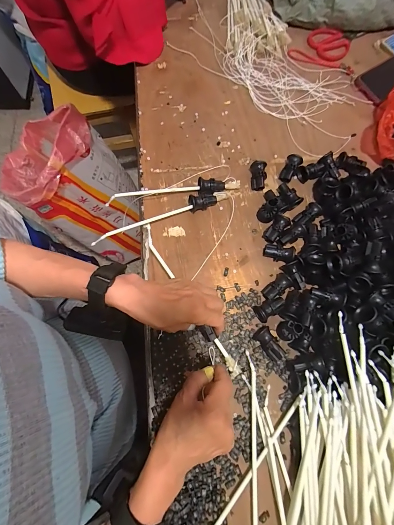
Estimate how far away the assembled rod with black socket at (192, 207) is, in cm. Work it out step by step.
Edges: (91, 243), (228, 197)
Actual span ≈ 24.9 cm
Apparent span = √((228 - 91)² + (243 - 197)²) = 145 px
Focal length ≈ 260 px
Depth = focal length · actual span / apparent span = 260 · 24.9 / 145 = 44.6 cm
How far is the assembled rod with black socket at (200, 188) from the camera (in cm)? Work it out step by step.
Edges: (111, 196), (239, 181)
Actual span ≈ 22.9 cm
Apparent span = √((239 - 111)² + (196 - 181)²) = 129 px
Depth = focal length · actual span / apparent span = 260 · 22.9 / 129 = 46.2 cm
